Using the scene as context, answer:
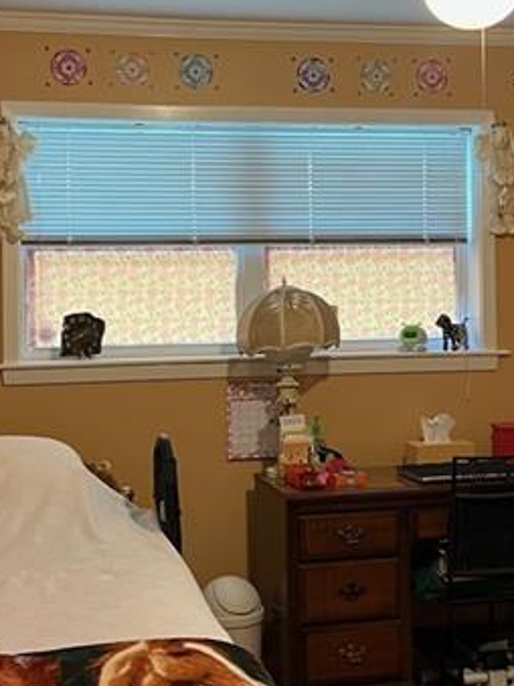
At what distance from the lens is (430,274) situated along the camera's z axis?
4800mm

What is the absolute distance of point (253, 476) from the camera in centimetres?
456

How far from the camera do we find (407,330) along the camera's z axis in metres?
4.70

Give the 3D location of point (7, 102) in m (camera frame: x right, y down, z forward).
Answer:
(-0.93, -0.90, 4.27)

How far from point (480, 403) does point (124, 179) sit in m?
1.70

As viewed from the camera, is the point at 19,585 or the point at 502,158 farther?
the point at 502,158

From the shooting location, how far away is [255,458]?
4.56 metres

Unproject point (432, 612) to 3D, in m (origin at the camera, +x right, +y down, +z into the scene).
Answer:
(0.68, 1.05, 4.60)

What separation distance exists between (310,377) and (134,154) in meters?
1.11

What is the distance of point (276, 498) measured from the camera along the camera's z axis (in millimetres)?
4187

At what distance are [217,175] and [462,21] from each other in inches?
91.7

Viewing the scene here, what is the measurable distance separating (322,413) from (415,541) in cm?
62

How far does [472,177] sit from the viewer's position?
477cm

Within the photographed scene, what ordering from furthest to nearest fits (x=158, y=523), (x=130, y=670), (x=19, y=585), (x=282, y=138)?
(x=282, y=138) > (x=158, y=523) > (x=19, y=585) > (x=130, y=670)

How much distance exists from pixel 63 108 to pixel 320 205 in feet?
3.56

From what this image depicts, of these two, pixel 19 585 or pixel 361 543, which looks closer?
pixel 19 585

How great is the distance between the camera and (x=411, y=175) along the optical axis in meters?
4.72

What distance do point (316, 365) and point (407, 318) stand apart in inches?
18.7

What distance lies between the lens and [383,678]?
4107mm

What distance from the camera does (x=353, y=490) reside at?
13.5 ft

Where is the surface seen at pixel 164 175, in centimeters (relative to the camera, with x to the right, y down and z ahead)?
(-36, -66, 448)

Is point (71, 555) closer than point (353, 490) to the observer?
Yes

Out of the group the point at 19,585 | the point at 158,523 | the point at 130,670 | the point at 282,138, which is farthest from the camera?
the point at 282,138
